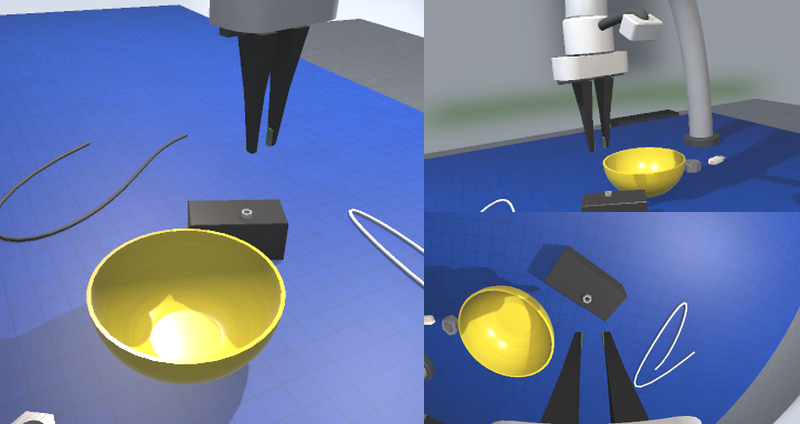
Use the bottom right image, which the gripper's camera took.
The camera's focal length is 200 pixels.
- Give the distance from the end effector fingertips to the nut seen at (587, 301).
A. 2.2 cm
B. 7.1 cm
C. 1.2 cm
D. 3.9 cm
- B.
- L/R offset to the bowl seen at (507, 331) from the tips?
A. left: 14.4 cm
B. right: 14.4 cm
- A.
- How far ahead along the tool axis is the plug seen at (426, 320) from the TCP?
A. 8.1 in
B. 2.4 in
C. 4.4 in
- C.
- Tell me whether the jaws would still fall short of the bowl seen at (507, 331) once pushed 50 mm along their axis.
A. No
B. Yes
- B.
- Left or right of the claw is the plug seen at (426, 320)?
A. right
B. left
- B.
